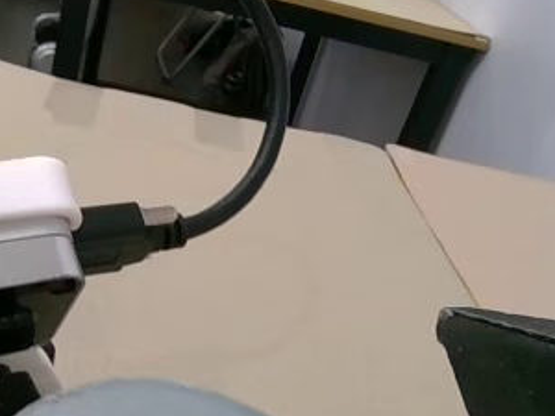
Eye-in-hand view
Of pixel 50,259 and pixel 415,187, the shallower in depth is pixel 50,259.
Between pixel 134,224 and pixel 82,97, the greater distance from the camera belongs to pixel 82,97.
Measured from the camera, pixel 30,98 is 56.5 cm away.
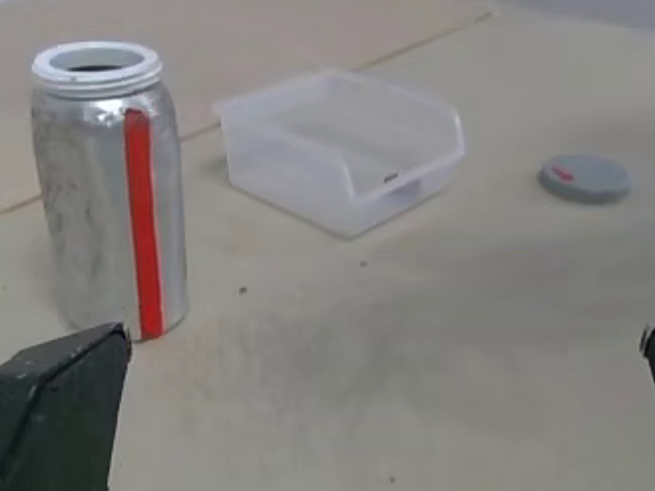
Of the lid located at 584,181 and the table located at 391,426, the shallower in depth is the table.
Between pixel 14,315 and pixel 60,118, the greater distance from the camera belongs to pixel 14,315.
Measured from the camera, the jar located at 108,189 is 26.9 cm away.
